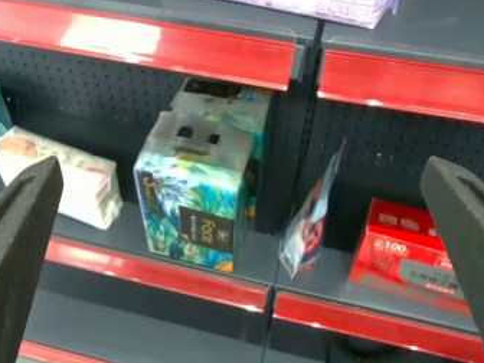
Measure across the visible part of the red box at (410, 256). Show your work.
Actual size ≈ 10.4 cm
Edges: (406, 284), (419, 209)
Apparent size = √((419 - 406)² + (284 - 209)²) = 76 px
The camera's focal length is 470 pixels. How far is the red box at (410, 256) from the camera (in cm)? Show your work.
Depth = focal length · actual size / apparent size = 470 · 10.4 / 76 = 64.3 cm
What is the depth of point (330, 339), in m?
1.006
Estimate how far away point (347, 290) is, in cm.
65.8
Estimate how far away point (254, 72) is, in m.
0.397
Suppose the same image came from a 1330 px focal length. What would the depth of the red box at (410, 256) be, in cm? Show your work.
Depth = focal length · actual size / apparent size = 1330 · 10.4 / 76 = 182.0 cm
